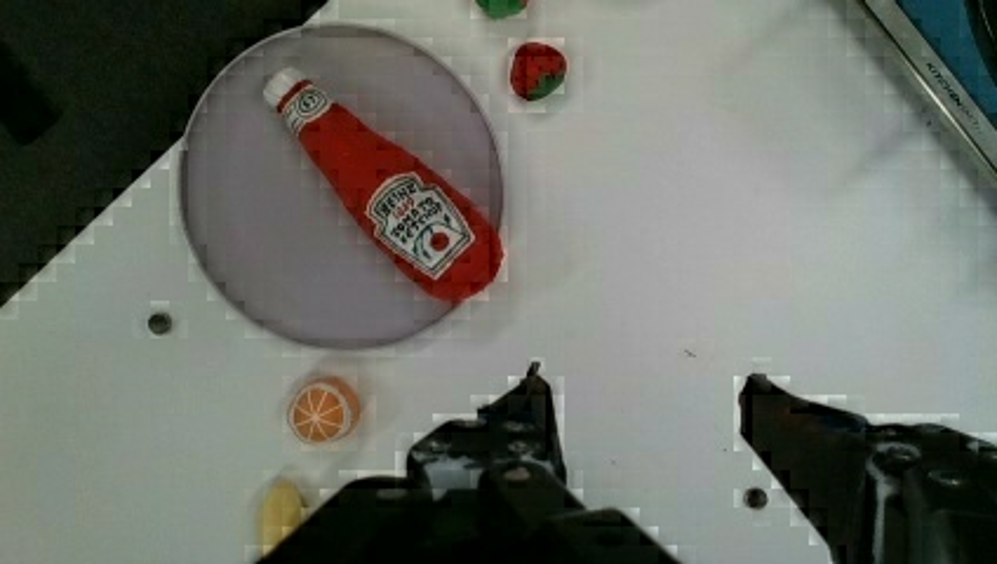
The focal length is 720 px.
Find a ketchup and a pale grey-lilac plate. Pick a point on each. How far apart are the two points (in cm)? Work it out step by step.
Ketchup: at (389, 203), depth ≈ 49.6 cm
Pale grey-lilac plate: at (259, 264), depth ≈ 53.8 cm
Gap in the image plane ≈ 11.0 cm
Depth gap = 53.8 - 49.6 = 4.2 cm
Straight-line distance = √(gap in the image plane² + depth gap²) = √(11.0² + 4.2²) = 11.8 cm
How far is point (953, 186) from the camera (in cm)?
56.9
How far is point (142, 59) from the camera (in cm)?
124.4
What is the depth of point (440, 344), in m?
0.552
